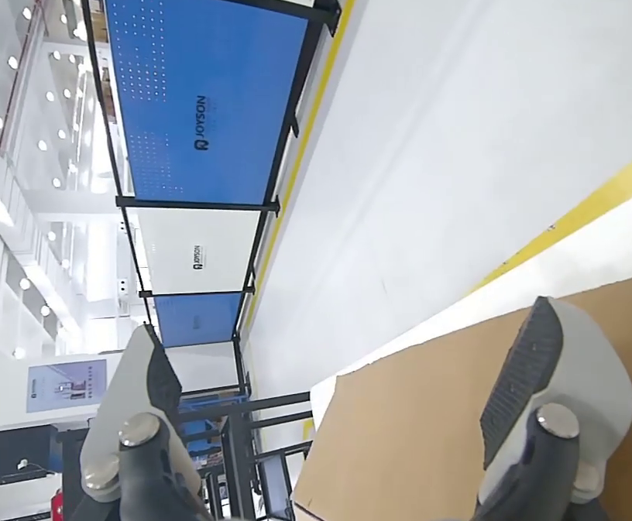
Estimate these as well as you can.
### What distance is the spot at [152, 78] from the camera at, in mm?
Approximately 2075 millimetres

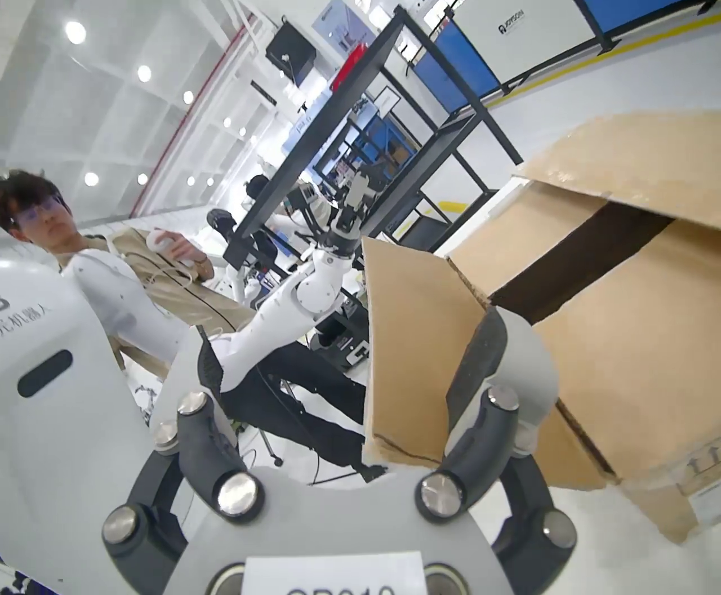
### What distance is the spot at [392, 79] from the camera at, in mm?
Approximately 928 millimetres

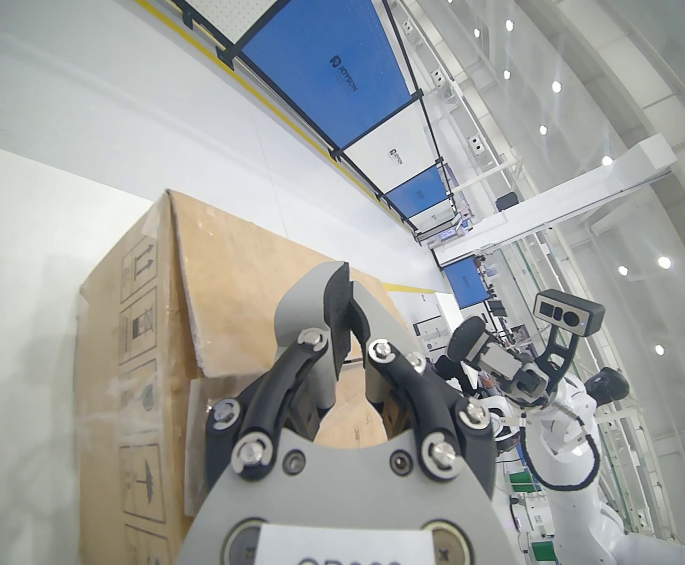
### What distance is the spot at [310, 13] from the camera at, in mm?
Approximately 1629 millimetres

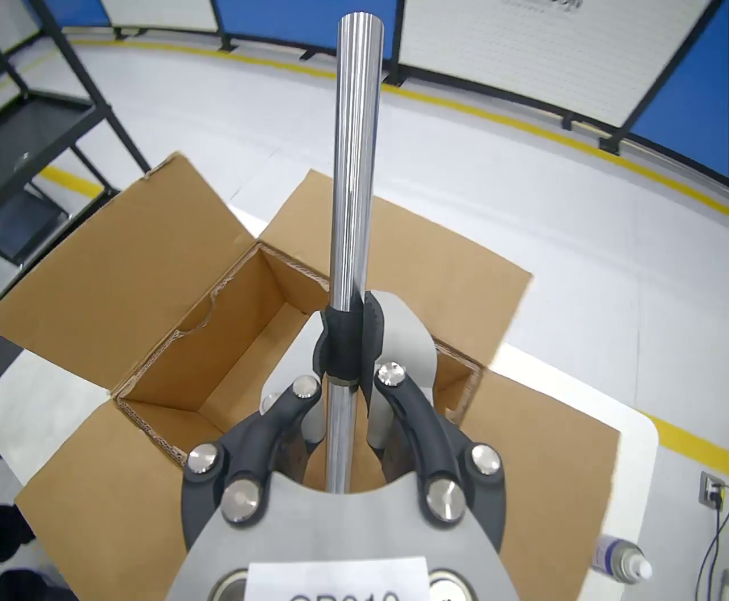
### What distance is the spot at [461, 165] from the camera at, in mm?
Approximately 1499 millimetres

